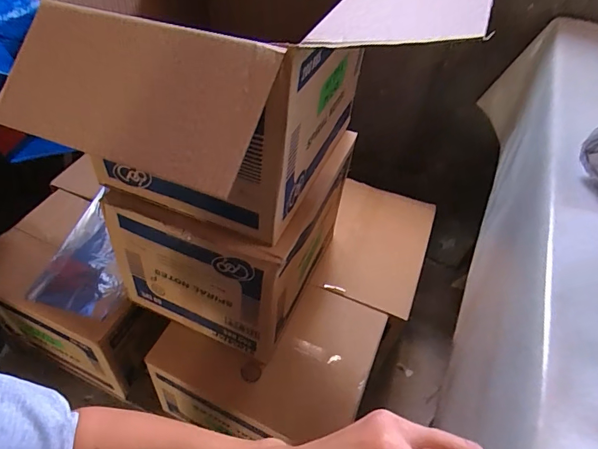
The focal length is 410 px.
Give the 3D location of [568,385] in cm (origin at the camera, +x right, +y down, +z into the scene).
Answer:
(23.5, 14.4, 39.7)

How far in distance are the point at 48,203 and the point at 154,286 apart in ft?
1.560

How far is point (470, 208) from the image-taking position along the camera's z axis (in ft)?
4.799

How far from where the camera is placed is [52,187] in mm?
1065

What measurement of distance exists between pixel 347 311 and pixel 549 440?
57.0 cm

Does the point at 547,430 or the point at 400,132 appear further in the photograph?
the point at 400,132

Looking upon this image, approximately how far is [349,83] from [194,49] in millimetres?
391

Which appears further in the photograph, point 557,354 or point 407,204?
point 407,204

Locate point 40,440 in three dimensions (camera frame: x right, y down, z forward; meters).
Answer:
(-0.175, 0.146, 0.250)

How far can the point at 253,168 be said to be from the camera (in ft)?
1.797

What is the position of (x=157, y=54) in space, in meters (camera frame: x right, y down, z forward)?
(-0.158, -0.186, 0.446)

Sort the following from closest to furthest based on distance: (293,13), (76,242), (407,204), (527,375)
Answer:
(527,375) < (293,13) < (76,242) < (407,204)

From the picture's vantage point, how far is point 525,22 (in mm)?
1108

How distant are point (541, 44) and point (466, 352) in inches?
32.30

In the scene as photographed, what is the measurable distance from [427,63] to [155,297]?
3.157 feet

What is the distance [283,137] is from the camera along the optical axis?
501 mm

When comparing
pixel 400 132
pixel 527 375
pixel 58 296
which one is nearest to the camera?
pixel 527 375

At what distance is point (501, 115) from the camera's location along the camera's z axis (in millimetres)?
1155

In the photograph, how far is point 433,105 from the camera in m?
1.332

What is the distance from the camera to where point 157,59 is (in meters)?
0.445

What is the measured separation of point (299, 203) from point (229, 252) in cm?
14.9

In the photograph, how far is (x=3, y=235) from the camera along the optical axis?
900 millimetres

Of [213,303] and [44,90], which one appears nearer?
[44,90]
